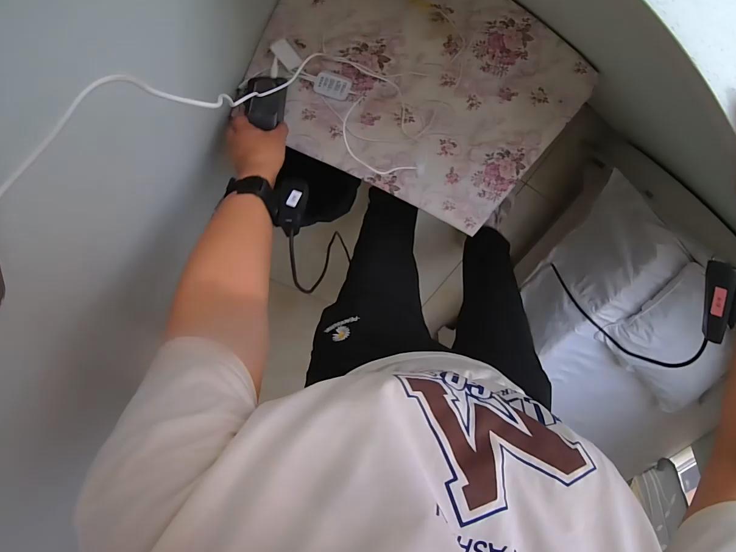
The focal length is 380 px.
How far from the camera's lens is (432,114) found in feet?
1.78

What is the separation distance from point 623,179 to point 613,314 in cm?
33.1

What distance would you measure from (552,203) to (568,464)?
993 mm

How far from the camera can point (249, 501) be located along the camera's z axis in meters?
0.15

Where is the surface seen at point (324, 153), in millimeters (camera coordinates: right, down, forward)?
(-73, -204, 597)

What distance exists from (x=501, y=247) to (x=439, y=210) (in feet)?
1.18

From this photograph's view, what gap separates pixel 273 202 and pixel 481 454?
13.61 inches

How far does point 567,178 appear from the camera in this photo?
0.97m

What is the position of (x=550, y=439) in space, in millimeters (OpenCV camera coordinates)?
(131, 115, 225)

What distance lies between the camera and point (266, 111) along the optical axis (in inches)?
19.44

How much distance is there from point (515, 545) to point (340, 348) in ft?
1.30

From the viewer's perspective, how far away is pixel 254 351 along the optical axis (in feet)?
0.98

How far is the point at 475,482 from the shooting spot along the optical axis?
189 millimetres

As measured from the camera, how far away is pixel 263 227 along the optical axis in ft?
1.28

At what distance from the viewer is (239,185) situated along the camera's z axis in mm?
410

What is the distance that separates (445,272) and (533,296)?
0.38 metres

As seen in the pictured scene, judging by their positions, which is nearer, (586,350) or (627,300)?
(627,300)

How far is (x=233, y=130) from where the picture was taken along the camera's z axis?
49.0 cm

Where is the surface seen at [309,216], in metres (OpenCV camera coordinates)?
(-0.140, -0.145, 0.889)
